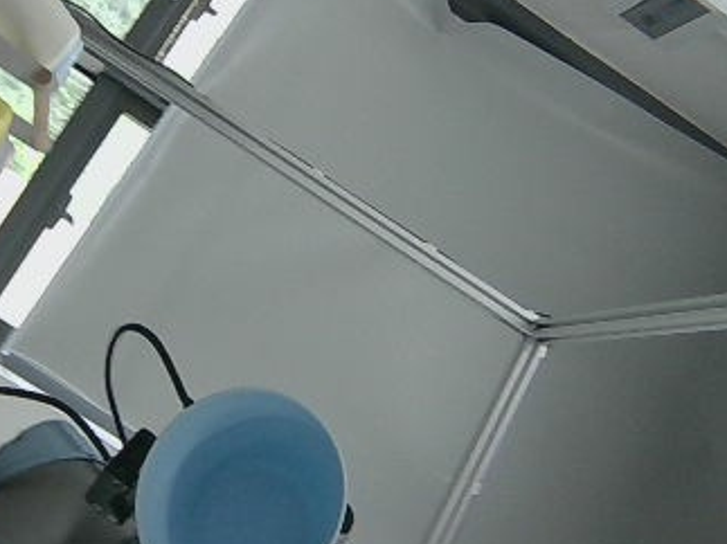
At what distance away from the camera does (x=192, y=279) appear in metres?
2.791

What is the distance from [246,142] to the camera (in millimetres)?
1551

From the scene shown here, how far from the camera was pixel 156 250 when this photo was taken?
2770mm

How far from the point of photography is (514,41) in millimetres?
3259

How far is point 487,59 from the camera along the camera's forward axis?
3228mm

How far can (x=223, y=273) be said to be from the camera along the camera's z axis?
2821 mm

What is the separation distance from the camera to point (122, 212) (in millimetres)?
2752

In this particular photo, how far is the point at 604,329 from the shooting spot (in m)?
1.457

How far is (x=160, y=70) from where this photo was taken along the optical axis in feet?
4.925
